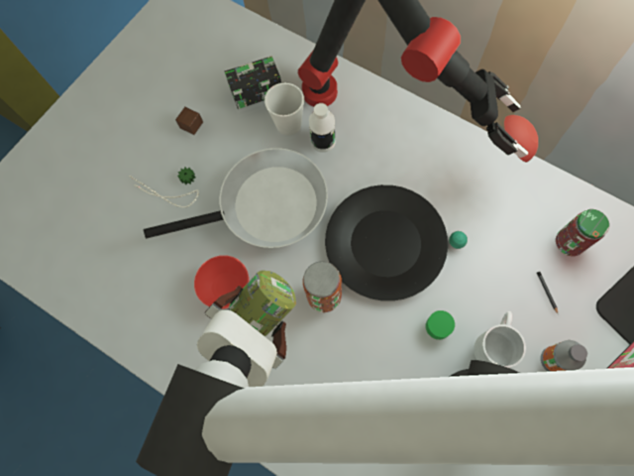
Input: Tell me the distance between the camera and point (426, 263).
[1] 157.2 inches
[2] 23.8 inches
[3] 44.7 inches
[4] 83.8 inches
Output: [3] 44.7 inches
Input: Let me know the depth of the cylinder located at (440, 324).
[1] 41.9 inches
[2] 83.5 inches
Output: [1] 41.9 inches
Input: So which is further, the box located at (253, 81) or point (340, 37)?
[1] point (340, 37)
[2] the box located at (253, 81)
Output: [2] the box located at (253, 81)
Input: Say the depth of the bowl located at (219, 278).
[1] 22.3 inches
[2] 10.9 inches
[3] 5.3 inches
[4] 45.5 inches
Output: [4] 45.5 inches
Input: Point (230, 196) is how far from the camera?
[1] 47.2 inches
[2] 32.5 inches
Output: [1] 47.2 inches
